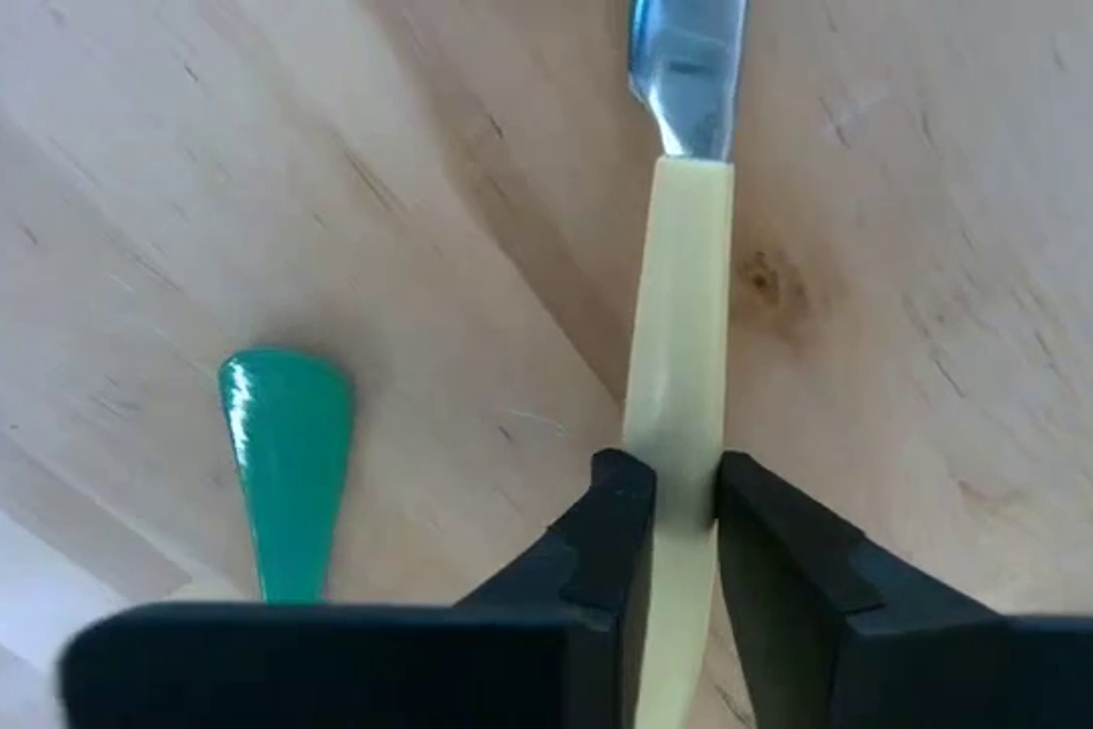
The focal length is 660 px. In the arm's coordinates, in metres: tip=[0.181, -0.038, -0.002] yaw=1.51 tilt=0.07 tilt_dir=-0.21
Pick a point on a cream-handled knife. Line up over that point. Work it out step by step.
Cream-handled knife: at (675, 385)
Going straight down, the gripper lands at: (687, 485)
Gap right in the picture ≈ -0.003 m
Gap up in the picture ≈ 0.018 m
Picture right, in the arm's axes = (cos(yaw), sin(yaw)) = (cos(1.51), sin(1.51)) = (0.061, 0.998)
Picture up, in the arm's axes = (-sin(yaw), cos(yaw)) = (-0.998, 0.061)
Move = gap right * picture right + gap up * picture up = -0.003 * (0.061, 0.998) + 0.018 * (-0.998, 0.061) = (-0.018, -0.002) m
New position = tip + move = (0.181, -0.038) + (-0.018, -0.002) = (0.163, -0.040) m
Distance to move = sqrt((-0.018)^2 + (-0.002)^2) = 0.018 m
Lined up already (within 0.02 m)? 0.018 < 0.02, so yes
